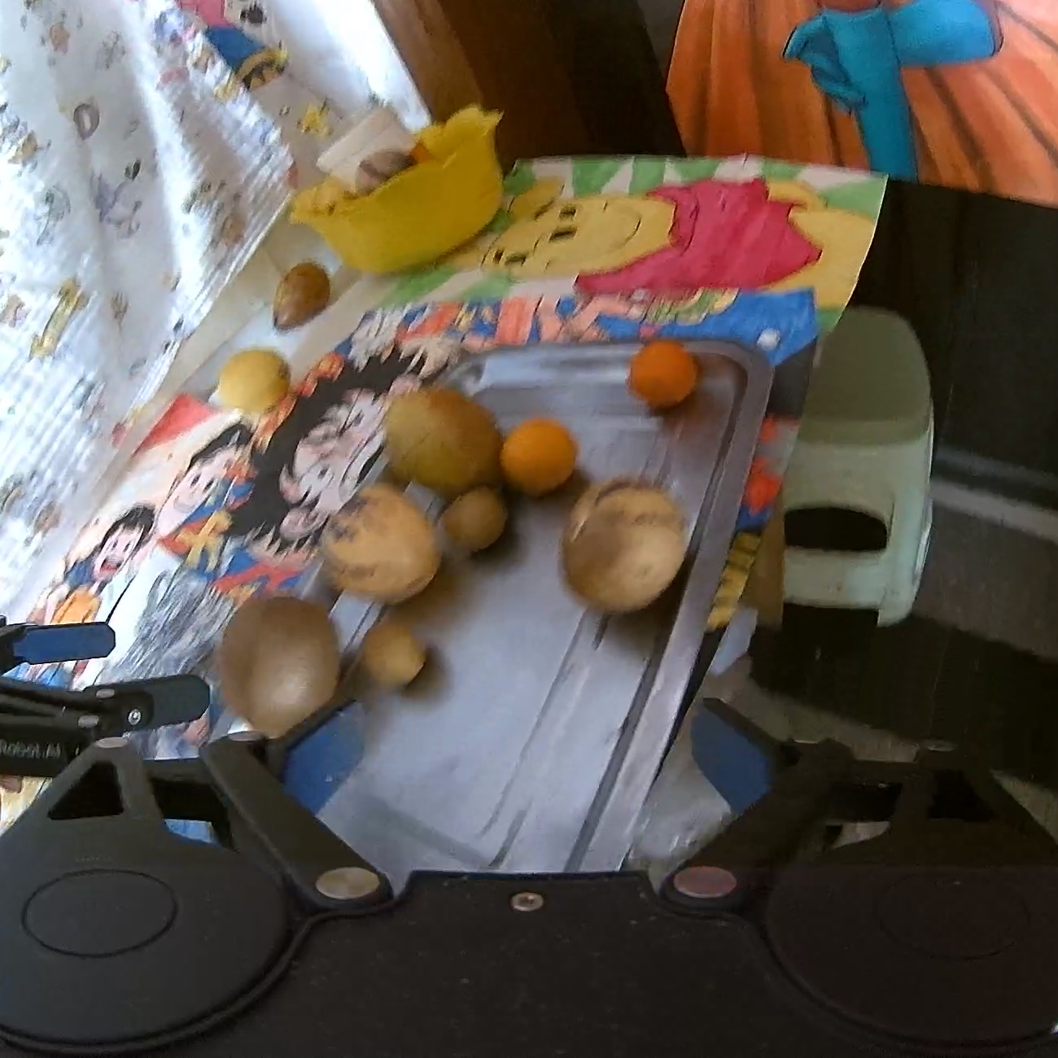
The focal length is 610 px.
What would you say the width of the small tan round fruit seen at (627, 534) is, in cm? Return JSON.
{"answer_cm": 4.3}

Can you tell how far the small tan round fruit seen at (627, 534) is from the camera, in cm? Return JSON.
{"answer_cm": 20.5}

